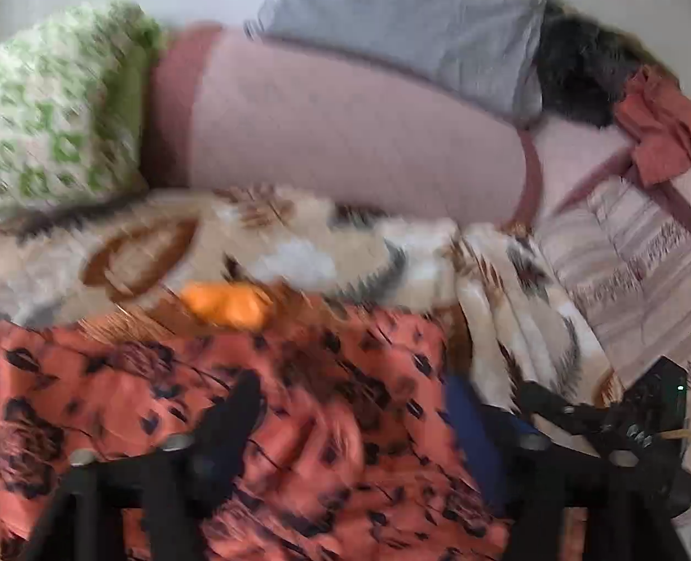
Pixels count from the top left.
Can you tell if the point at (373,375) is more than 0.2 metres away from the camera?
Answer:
Yes.
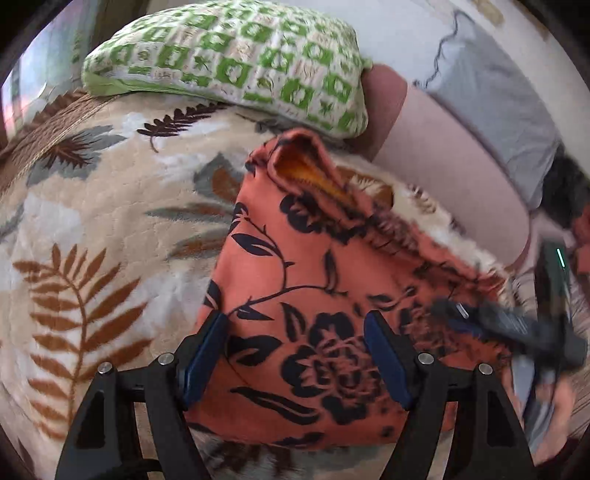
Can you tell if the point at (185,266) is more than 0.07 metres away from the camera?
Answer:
Yes.
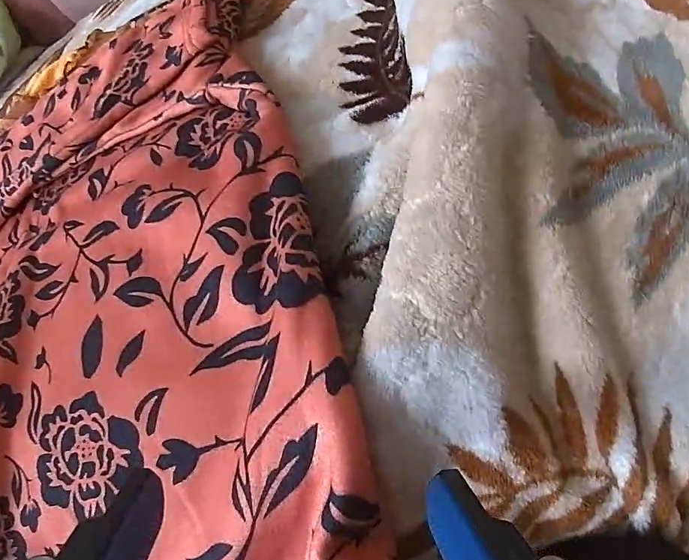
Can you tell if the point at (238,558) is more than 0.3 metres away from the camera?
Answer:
No.
